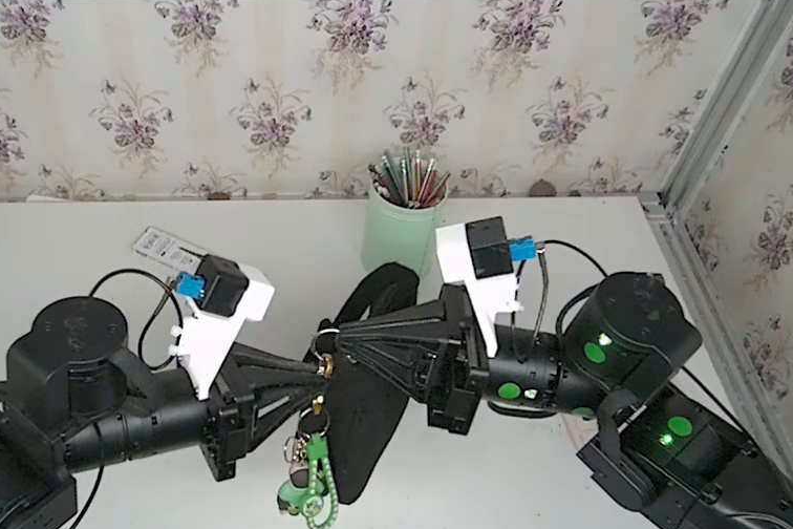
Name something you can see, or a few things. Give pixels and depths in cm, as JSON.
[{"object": "green charm keychain", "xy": [316, 503], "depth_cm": 62.7}, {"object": "black knitted shoulder bag", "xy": [361, 415], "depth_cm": 55.7}, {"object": "coloured pencils bunch", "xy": [412, 181], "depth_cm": 107.3}, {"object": "green pencil cup", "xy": [389, 229], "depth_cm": 105.5}]
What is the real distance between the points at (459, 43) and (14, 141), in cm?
68.6
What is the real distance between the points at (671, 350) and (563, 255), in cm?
12.0
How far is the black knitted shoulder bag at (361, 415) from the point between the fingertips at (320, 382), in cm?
4.8
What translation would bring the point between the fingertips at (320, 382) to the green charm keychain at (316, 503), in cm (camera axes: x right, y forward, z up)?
-0.2, 3.6, -10.4
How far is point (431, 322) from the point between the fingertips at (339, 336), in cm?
6.9
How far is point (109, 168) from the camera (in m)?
1.233
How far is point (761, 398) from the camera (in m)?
1.062
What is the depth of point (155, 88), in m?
1.131
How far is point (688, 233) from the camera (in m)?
1.253
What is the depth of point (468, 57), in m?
1.088
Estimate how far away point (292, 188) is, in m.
1.259
